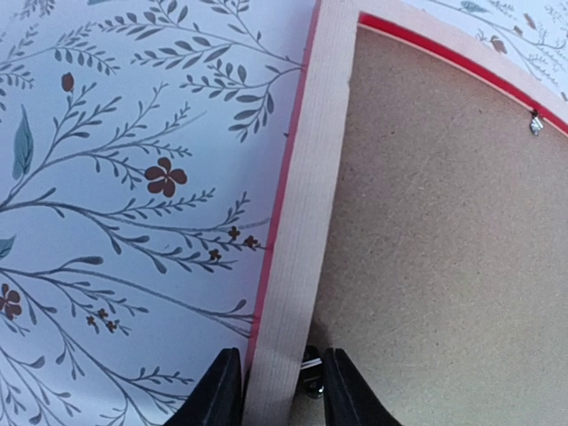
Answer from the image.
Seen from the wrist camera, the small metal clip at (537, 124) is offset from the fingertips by 0.145 m to the right.
